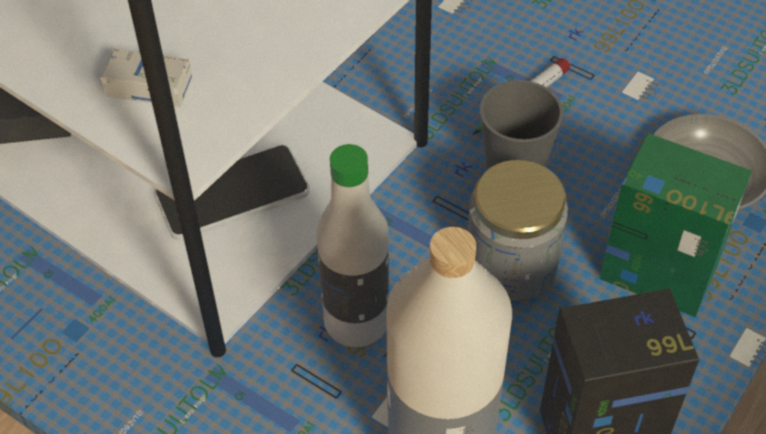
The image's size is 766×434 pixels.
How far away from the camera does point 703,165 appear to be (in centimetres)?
106.0

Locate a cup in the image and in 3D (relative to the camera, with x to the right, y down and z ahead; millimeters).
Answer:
[519,120], at (135, -95, 1224)

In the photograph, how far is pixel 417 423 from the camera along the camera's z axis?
0.92 m

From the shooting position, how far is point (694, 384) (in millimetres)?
1097

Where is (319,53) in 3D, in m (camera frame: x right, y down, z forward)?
(-0.053, -0.137, 1.040)

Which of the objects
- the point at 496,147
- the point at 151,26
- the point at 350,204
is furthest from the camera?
the point at 496,147

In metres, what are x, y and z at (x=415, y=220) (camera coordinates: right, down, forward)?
(0.031, 0.003, 1.209)

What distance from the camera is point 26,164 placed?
4.092 ft

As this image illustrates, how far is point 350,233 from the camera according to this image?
1.00 meters

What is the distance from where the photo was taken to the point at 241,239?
118.8cm

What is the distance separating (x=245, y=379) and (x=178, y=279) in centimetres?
12.4

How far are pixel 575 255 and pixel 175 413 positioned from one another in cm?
40.2

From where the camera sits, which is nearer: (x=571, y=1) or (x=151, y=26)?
(x=151, y=26)

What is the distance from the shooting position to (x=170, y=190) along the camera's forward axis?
3.128 ft

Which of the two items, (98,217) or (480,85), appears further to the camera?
(480,85)

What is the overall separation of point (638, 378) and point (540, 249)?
0.630ft

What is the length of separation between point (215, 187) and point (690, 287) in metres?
0.46

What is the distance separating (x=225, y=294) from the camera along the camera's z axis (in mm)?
1151
